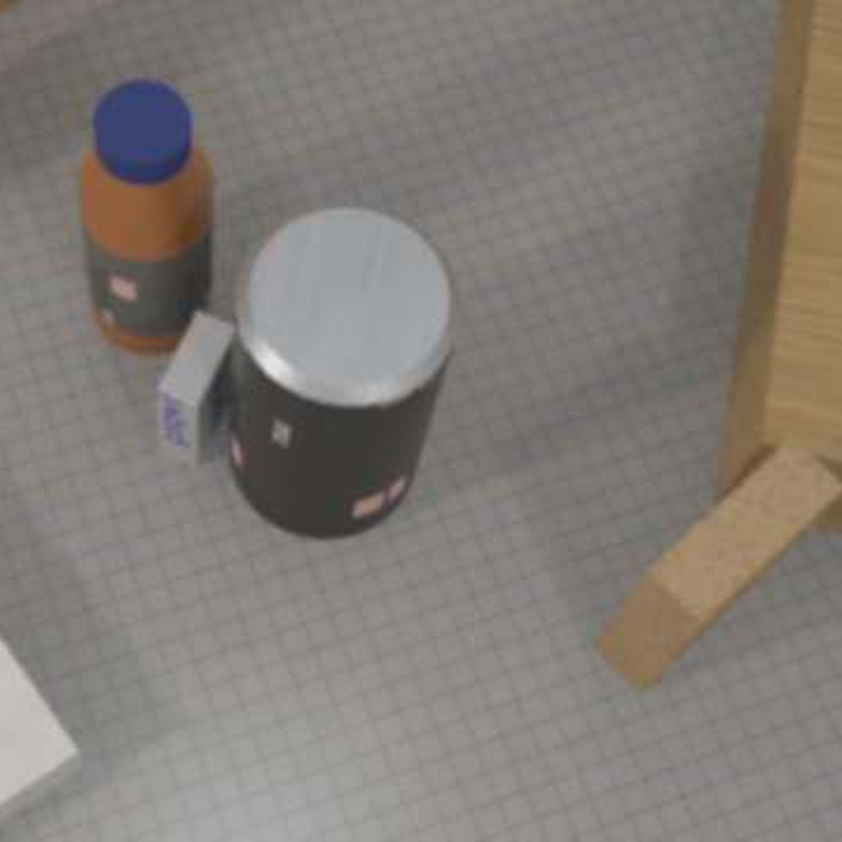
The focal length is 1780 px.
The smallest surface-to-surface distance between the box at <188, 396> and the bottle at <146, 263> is 0.013m.
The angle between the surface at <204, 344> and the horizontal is 0 deg.
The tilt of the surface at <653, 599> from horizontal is 90 deg.
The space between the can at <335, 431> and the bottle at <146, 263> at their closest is 0.031m.
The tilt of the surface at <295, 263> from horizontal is 0 deg.
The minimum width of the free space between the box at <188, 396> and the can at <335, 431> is 0.004m.
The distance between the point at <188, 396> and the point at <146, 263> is 0.045m.
